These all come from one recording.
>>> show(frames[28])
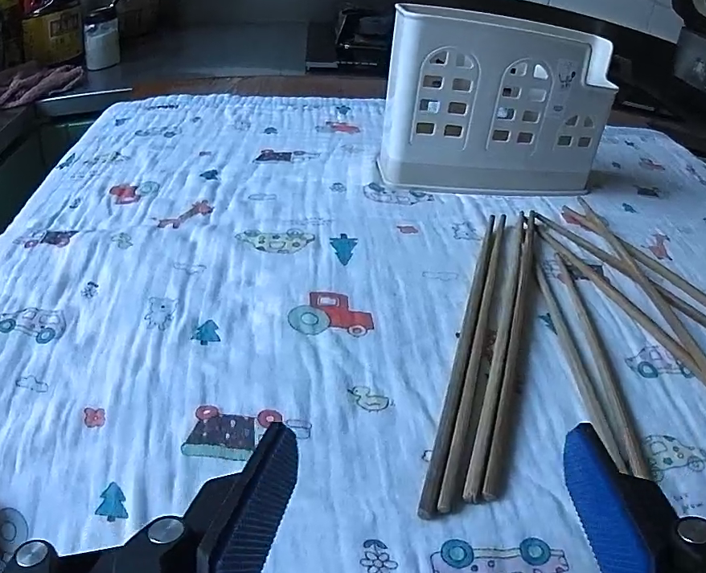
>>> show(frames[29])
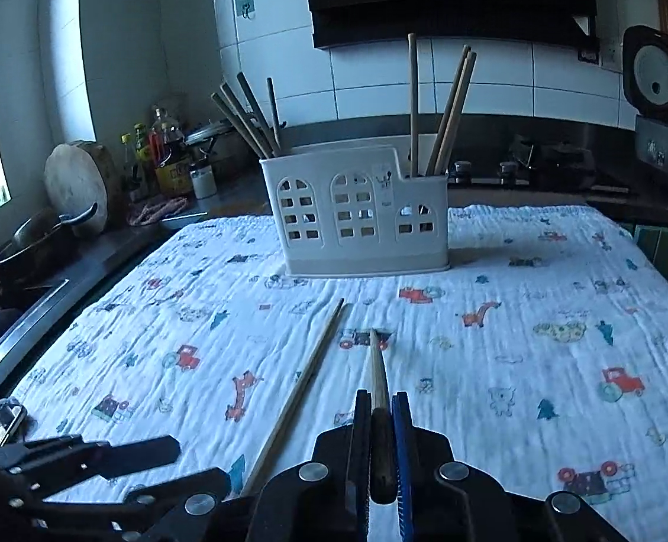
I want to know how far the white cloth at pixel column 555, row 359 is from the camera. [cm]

24.1 cm

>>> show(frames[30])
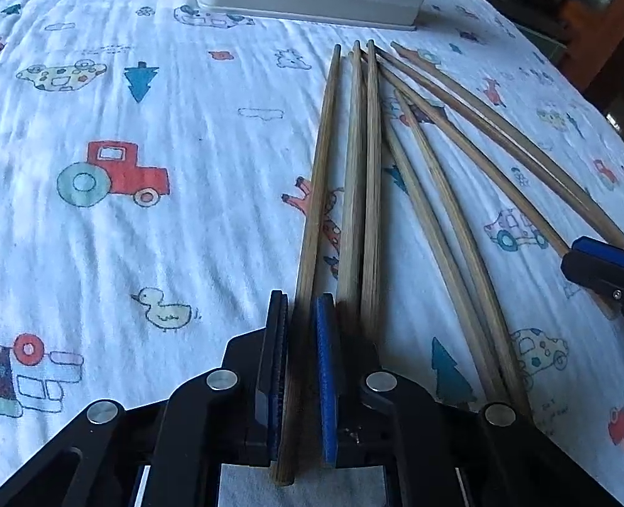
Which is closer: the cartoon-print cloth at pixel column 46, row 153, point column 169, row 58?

the cartoon-print cloth at pixel column 46, row 153

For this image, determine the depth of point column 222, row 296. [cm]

12.6 cm

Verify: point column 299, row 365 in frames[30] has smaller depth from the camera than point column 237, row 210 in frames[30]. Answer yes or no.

yes

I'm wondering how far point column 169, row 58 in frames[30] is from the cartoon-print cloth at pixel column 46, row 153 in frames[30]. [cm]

9.0 cm

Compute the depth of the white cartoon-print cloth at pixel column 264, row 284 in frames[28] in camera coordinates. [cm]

29.0 cm

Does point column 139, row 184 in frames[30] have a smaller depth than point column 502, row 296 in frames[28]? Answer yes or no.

yes

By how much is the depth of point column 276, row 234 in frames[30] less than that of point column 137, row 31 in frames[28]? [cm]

73.5 cm

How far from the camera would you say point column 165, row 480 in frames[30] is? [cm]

5.1 cm

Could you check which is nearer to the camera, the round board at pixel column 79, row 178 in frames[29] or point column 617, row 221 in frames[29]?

point column 617, row 221 in frames[29]

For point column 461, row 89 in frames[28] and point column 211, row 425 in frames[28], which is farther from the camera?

point column 461, row 89 in frames[28]

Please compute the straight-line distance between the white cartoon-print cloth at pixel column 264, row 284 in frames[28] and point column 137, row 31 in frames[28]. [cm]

89.8 cm

